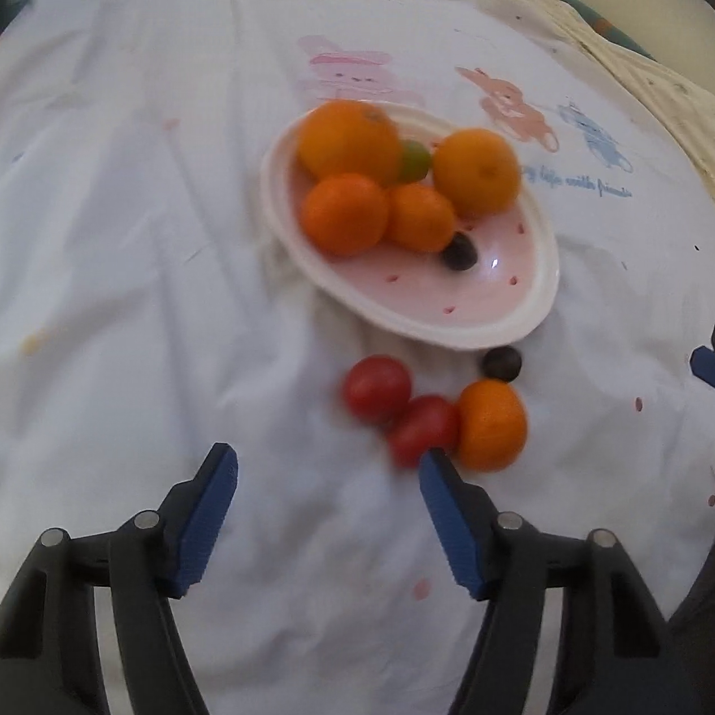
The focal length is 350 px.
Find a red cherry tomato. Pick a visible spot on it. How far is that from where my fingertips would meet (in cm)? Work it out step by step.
Where the fingertips would meet: at (326, 453), depth: about 13.1 cm
Red cherry tomato: at (376, 391), depth: about 14.6 cm
Ahead = object depth - fingertip depth = 14.6 - 13.1 = 1.5 cm
Right of the fingertips: about 2.1 cm
Down from the fingertips: about -2.3 cm
Total distance = sqrt(ahead^2 + right^2 + down^2) = sqrt(1.5^2 + 2.1^2 + (-2.3)^2) = 3.5 cm
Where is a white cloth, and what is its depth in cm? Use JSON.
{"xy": [113, 315], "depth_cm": 13.8}
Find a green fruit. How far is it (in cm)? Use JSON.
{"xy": [417, 159], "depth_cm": 19.4}
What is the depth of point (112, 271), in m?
0.142
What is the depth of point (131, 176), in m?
0.160
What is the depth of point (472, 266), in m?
0.192
